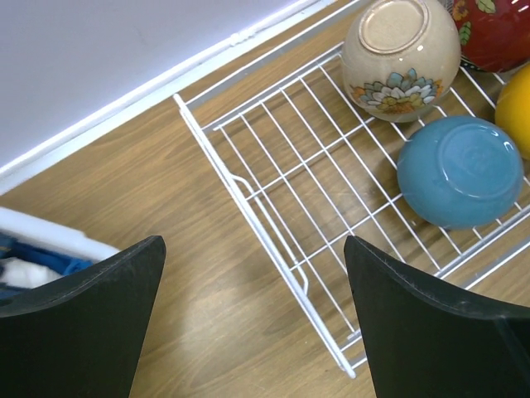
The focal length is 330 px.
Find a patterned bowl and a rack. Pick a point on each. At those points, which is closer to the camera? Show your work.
Patterned bowl: at (402, 45), depth ~ 28.0 cm
Rack: at (304, 162), depth ~ 36.0 cm
Comparison: 28.0 < 36.0
Closer to the camera: patterned bowl
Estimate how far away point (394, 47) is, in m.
0.282
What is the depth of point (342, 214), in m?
0.378
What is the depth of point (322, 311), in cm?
35.8
